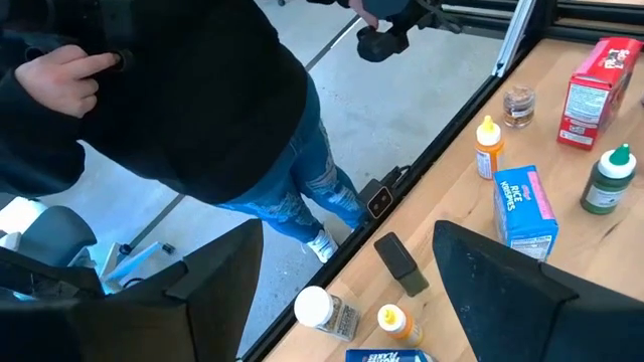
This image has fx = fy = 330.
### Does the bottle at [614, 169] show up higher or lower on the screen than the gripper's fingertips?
higher

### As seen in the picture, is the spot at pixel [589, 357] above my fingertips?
no

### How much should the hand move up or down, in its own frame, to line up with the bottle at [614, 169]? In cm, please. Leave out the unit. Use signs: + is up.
-5.2

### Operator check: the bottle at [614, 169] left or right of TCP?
right

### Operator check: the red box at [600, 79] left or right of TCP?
right

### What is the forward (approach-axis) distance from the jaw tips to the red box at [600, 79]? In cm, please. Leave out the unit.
28.0

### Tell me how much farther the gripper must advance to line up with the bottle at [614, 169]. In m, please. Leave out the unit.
0.221

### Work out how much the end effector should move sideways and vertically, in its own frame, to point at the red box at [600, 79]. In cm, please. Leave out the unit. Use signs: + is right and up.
(29.9, 3.3)

